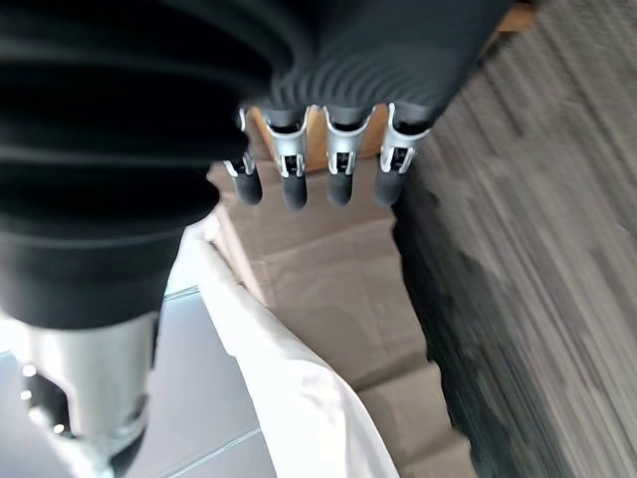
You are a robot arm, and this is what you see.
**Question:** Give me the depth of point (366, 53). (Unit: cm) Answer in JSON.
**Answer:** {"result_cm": 6.7}

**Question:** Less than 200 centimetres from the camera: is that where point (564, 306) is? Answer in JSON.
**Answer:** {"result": true}

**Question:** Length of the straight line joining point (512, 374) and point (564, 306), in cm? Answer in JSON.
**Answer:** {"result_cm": 26.9}

